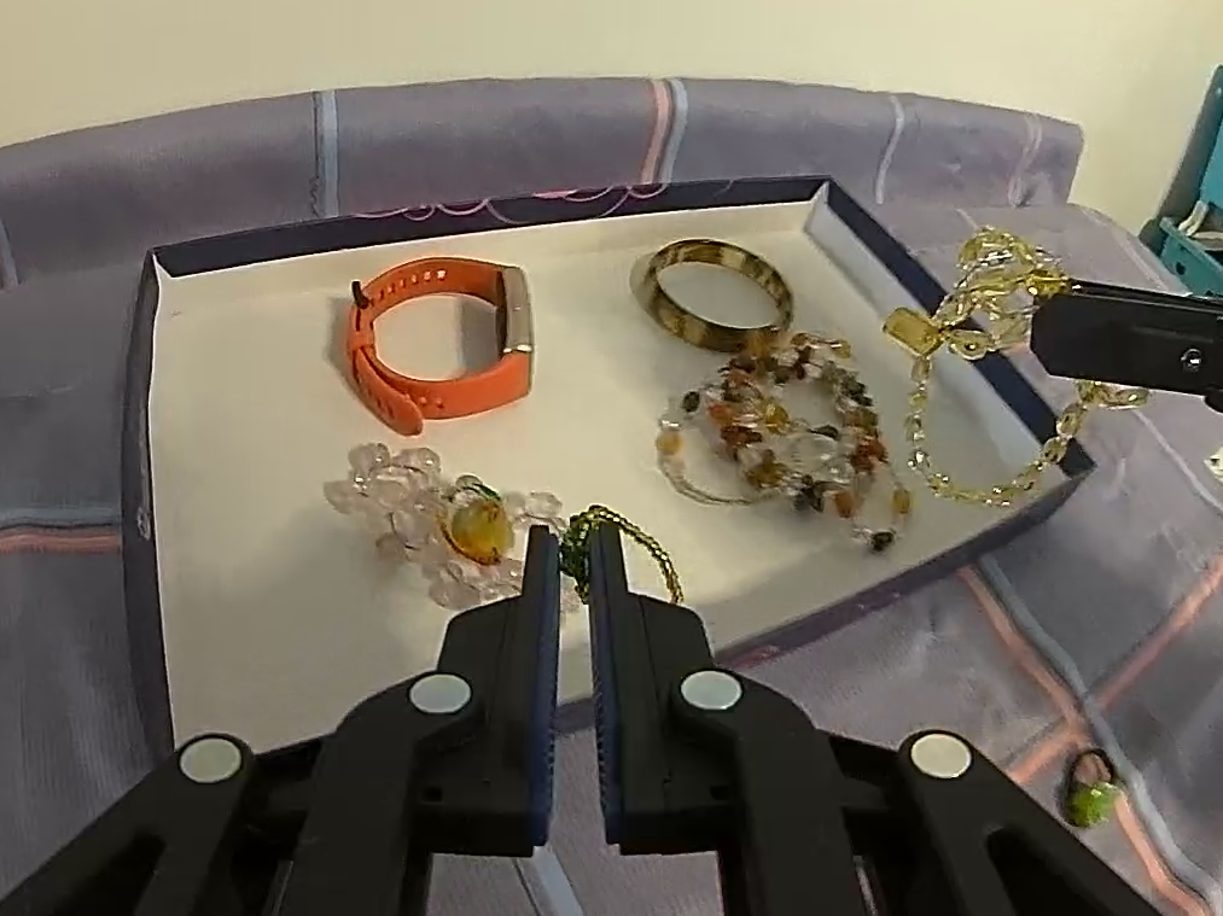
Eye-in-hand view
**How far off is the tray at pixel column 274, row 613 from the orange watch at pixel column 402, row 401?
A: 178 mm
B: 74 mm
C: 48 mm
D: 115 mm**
B

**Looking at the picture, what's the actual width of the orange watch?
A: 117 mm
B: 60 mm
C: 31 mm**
B

